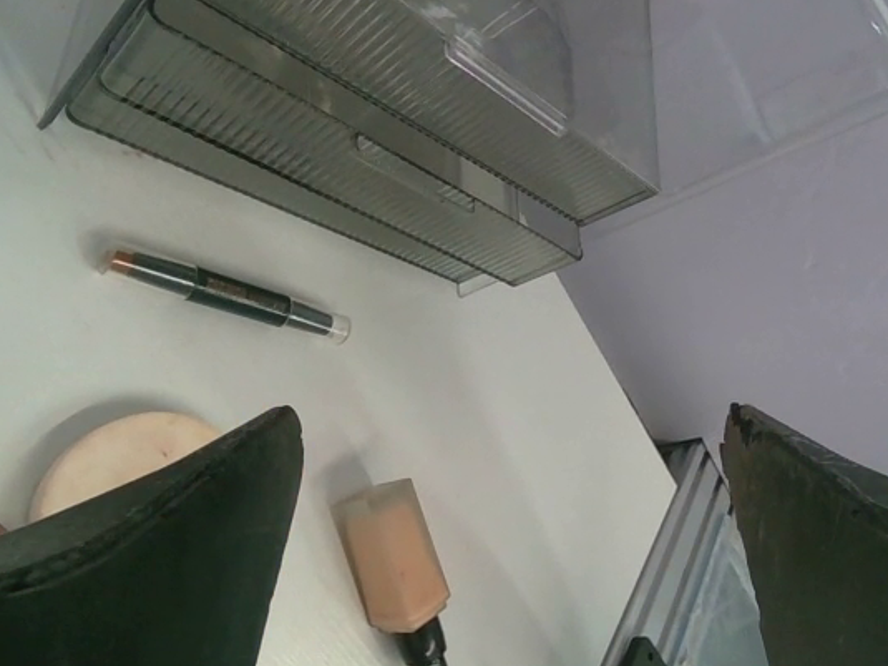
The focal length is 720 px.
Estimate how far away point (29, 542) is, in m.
0.08
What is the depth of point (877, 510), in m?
0.09
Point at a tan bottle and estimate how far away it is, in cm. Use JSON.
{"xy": [397, 565], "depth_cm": 34.4}
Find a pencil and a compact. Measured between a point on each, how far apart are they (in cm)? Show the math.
Pencil: pixel (226, 289), depth ~ 32.9 cm
Compact: pixel (117, 454), depth ~ 27.7 cm
Gap in the image plane ~ 7.1 cm
Depth gap = 32.9 - 27.7 = 5.2 cm
Straight-line distance = sqrt(gap in the image plane**2 + depth gap**2) = sqrt(7.1**2 + 5.2**2) = 8.8 cm
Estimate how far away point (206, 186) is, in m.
0.35
